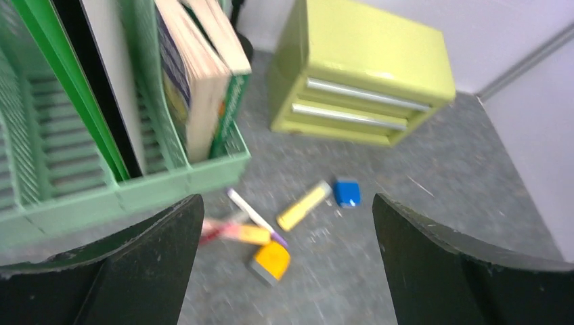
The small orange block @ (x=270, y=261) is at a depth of 40.5 cm.
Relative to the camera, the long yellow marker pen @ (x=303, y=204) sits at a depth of 47.4 cm.
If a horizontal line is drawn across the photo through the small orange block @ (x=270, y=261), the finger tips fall above it.
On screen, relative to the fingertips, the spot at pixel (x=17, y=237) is lower.
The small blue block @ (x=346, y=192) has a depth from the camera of 51.0 cm.
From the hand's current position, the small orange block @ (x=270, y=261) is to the left.
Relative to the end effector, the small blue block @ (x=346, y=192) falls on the right.
